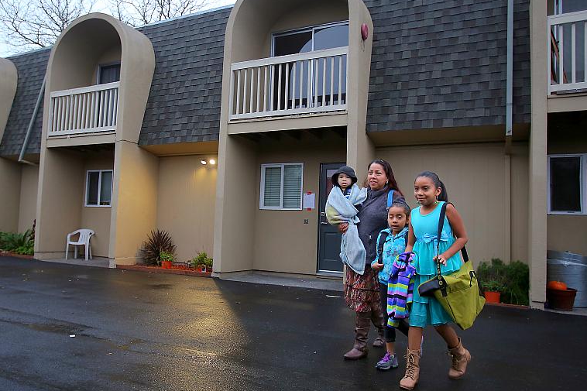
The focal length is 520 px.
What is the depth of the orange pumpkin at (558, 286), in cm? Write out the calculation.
Edge pixels: (547, 284), (567, 287)
True size ≈ 29.1 cm
Apparent size = √((567 - 547)² + (287 - 284)²) = 20 px
Depth = focal length · true size / apparent size = 520 · 29.1 / 20 = 756.6 cm
